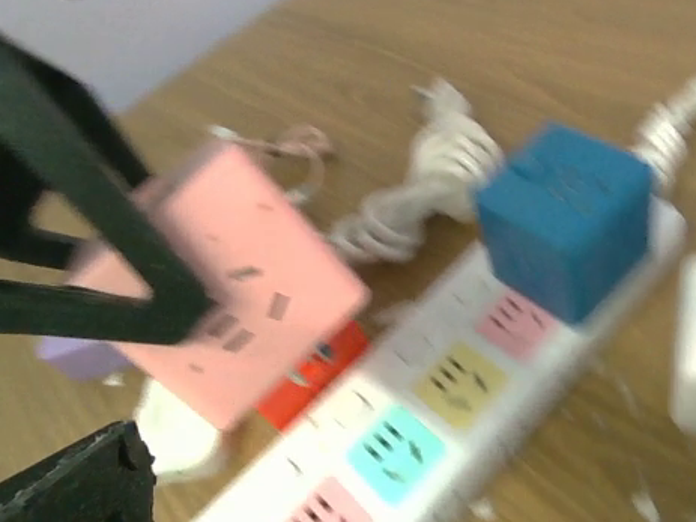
1. How should the TCP move, along its own three axes, to reach the white power strip at [328, 519] in mm? Number only. Use signs: + is right and up and forward.
(-43, -138, +99)
2. How far should you strafe to line up with the blue socket block at [565, 211] in mm? Number only. Positive means right.
+55
3. What is the forward (approach-axis) distance from the jaw tips to the blue socket block at [565, 211] in mm? Number only.
152
